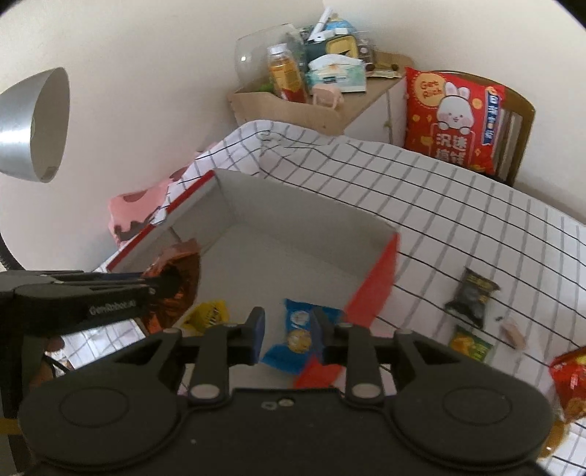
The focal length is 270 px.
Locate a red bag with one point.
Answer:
(571,380)

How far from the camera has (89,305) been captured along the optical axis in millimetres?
109

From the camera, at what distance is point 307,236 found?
1.128 ft

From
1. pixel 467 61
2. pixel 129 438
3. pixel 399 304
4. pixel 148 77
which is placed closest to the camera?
pixel 129 438

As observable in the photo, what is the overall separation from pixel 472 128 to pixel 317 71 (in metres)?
0.53

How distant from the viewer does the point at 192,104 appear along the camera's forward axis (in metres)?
0.60

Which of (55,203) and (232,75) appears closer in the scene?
(55,203)

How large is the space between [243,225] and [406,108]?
753 millimetres

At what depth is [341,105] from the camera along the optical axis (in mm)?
583

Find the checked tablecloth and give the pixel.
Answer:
[457, 219]

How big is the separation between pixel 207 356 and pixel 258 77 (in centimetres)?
71.3

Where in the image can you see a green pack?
[470, 344]

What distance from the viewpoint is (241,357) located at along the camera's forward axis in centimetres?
9.0

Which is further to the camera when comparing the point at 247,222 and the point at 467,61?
the point at 467,61

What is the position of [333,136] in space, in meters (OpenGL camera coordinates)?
(0.099, 0.245, -0.547)

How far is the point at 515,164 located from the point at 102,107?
1248 mm

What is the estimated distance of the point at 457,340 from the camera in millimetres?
239

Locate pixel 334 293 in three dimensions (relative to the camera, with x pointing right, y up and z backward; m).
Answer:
(0.056, -0.053, -0.325)

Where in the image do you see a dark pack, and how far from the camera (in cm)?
[472,296], 24.6 cm

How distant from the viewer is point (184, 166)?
631 mm

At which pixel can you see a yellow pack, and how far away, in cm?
[208, 316], 31.2 cm

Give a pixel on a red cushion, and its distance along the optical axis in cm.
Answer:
(454, 121), 69.5 cm

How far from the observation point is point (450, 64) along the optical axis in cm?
67.0
